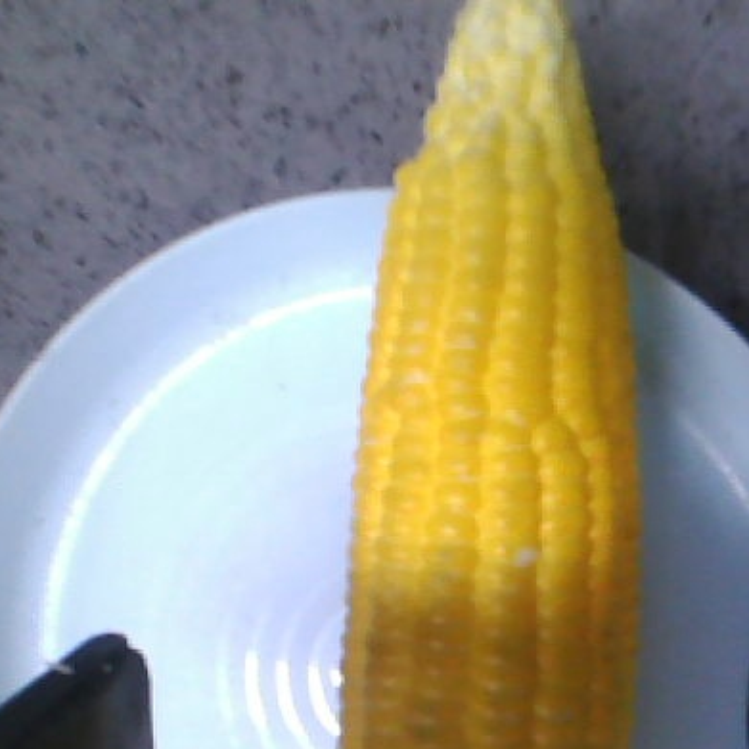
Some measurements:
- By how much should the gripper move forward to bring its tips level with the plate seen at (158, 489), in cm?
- 8.7 centimetres
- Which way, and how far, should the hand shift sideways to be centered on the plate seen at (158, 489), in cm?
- 6.3 centimetres left
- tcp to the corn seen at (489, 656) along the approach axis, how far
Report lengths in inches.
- 0.3 inches
